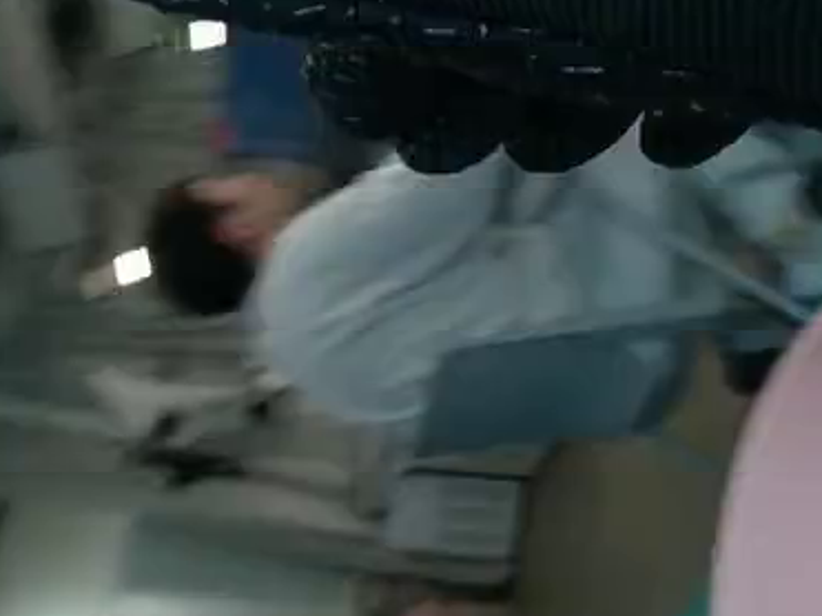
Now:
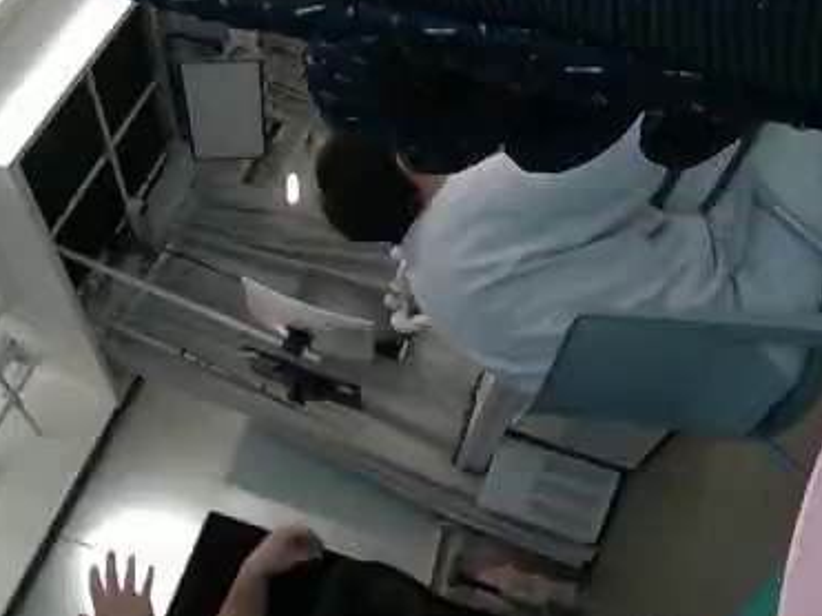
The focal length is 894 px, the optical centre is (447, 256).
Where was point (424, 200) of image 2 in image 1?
[257, 261]
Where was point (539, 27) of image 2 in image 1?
on the gripper
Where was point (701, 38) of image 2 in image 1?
on the gripper
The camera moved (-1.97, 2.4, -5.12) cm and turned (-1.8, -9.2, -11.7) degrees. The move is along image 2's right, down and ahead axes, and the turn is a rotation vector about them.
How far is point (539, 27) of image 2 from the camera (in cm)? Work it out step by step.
Match in image 1: it moves with the camera, so can't triangulate
Estimated depth ≈ 8.0 cm
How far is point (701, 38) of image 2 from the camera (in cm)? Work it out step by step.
Match in image 1: it moves with the camera, so can't triangulate
Estimated depth ≈ 7.5 cm
